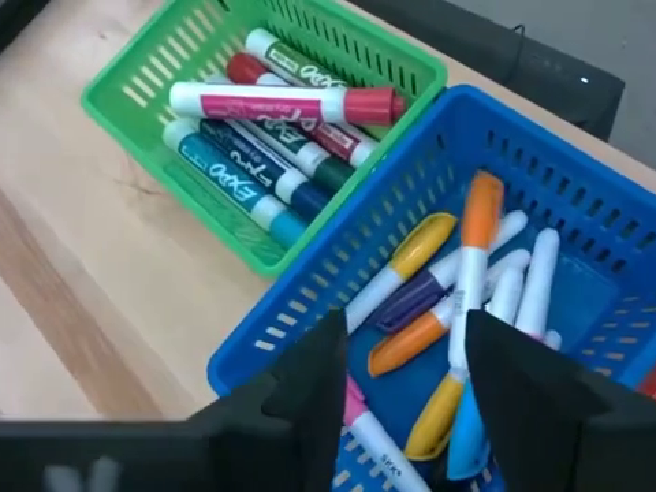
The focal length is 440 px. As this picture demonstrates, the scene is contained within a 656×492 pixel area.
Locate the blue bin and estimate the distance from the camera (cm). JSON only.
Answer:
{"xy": [567, 234], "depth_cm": 18.5}

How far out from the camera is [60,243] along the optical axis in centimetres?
28.9

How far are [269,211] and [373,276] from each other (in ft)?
0.205

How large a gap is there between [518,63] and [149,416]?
611 mm

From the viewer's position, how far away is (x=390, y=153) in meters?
0.173

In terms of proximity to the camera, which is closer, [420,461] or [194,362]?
[420,461]

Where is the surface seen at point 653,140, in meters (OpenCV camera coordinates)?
(0.752, -0.245, 0.959)

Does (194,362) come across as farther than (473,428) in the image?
Yes

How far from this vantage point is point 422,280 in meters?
0.199

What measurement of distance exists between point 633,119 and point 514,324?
1084 millimetres

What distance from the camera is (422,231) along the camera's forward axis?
20.6 cm

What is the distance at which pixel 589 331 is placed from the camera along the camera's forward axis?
180 mm

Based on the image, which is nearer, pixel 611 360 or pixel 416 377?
pixel 611 360

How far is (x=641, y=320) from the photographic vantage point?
0.147 meters

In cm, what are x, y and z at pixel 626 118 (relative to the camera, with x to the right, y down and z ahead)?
(70.9, -30.4, 99.3)

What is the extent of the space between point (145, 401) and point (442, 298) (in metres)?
0.164

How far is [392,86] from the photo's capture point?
205mm

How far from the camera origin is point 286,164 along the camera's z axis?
22.8 centimetres

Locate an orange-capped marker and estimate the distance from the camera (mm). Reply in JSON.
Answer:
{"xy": [477, 224], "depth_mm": 190}

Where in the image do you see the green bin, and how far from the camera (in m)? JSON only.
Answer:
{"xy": [253, 123], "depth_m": 0.241}
